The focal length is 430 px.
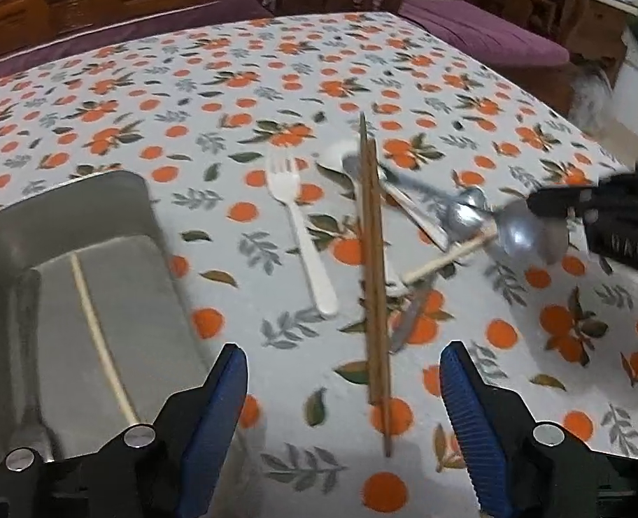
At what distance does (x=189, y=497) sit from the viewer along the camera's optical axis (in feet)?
0.228

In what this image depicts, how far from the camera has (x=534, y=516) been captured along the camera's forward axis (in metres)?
0.060

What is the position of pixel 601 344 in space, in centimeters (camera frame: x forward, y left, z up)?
(23.6, -18.5, -5.9)

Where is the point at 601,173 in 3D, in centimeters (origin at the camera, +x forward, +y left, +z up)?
(38.0, -30.0, 8.9)

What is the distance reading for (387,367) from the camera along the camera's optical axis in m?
0.220

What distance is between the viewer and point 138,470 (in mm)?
68

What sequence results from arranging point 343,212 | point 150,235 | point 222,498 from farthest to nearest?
1. point 343,212
2. point 150,235
3. point 222,498

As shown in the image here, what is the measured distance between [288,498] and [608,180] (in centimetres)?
23.1

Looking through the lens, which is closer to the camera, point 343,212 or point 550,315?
point 550,315

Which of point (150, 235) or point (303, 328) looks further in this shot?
point (150, 235)

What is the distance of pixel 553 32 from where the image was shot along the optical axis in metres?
1.083

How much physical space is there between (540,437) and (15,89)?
673 millimetres

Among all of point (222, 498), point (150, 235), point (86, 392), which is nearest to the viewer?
point (222, 498)

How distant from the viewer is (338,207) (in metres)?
0.314

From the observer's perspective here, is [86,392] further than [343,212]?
No

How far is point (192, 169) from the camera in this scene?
0.337 metres

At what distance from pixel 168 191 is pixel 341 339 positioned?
180 mm

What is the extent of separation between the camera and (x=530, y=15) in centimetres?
114.0

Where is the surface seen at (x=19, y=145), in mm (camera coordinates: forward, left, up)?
(363, 320, 116)

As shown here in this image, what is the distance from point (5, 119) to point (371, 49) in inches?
19.61

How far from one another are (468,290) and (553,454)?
0.673 feet

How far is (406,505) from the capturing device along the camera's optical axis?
0.174 meters

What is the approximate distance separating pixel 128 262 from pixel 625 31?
1913 mm
